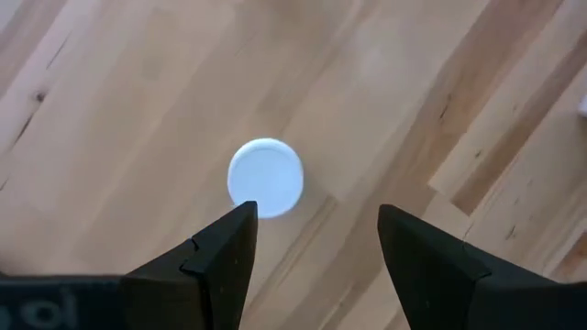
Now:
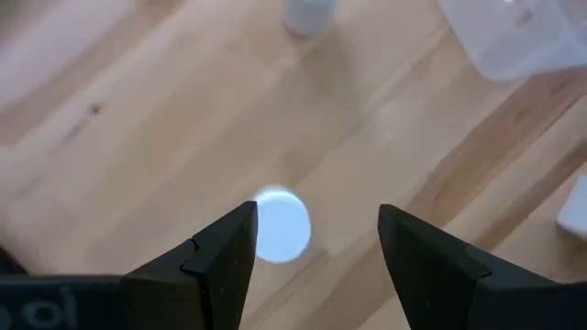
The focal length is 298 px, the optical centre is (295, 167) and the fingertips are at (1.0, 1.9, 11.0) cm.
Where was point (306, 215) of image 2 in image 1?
[298, 163]
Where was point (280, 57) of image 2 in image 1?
out of view
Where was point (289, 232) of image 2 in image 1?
[279, 185]
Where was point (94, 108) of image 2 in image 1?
[38, 96]
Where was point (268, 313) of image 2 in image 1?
[281, 277]
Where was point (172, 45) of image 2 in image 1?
[103, 2]
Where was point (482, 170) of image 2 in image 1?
[488, 74]
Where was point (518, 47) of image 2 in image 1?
out of view
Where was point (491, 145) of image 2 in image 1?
[492, 43]
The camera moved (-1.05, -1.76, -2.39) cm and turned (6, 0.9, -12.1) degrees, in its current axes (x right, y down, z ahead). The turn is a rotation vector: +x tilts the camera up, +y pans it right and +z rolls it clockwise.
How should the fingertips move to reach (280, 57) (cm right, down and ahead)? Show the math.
Same point in image 1: out of view, so can't triangulate
Estimated depth ≈ 23.1 cm
Right of the camera = (x − centre x) × depth ÷ focal length = (280 − 295) × 23.1 ÷ 298 = -1.2 cm
Down from the camera = (y − centre y) × depth ÷ focal length = (57 − 167) × 23.1 ÷ 298 = -8.5 cm
Offset = (right, down, depth) − fingertips = (-1.2, -8.5, 23.1) − (1.0, 1.9, 11.0) = (-2.2, -10.4, 12.1) cm
Is that point where the fingertips would close? no
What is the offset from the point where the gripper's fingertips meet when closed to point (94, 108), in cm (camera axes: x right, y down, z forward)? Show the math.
Same point in image 1: (38, 96)
Lens distortion: small
Corrected for the turn = (38, 96) rotated by (-6, -0.9, 12.1) degrees = (54, 76)
Parallax in x = 54 − 94 = -40 px
Pixels from centre = 54 − 295 = -241 px
Depth = (focal length × move right − pixels from centre × move ahead) ÷ parallax = (298 × (-1.05) − (-241) × (-2.39)) ÷ (-40) = (-312.9 − 575.99) ÷ (-40) = -888.89 ÷ (-40) = 22.2 cm
Right of the camera ≈ -15.1 cm
Down from the camera ≈ -4.5 cm
Offset = (right, down, depth) − fingertips = (-15.1, -4.5, 22.2) − (1.0, 1.9, 11.0) = (-16.1, -6.4, 11.2) cm
Is that point where the fingertips would close? no
